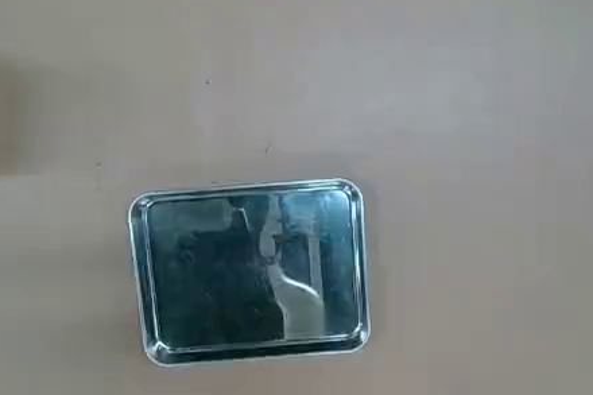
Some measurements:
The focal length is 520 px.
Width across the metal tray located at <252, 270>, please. 0.268 metres, roughly.
